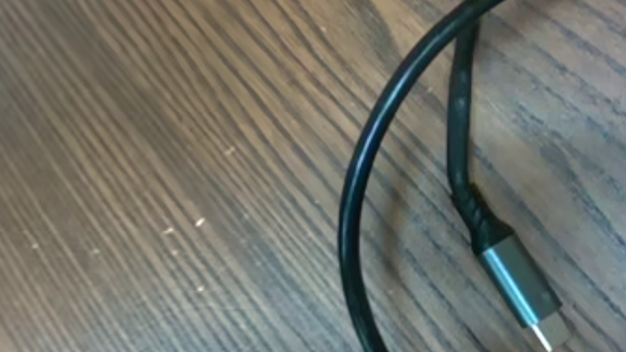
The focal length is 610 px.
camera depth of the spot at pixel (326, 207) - 7 inches.
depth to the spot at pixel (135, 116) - 7 inches.
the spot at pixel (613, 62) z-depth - 6 inches.
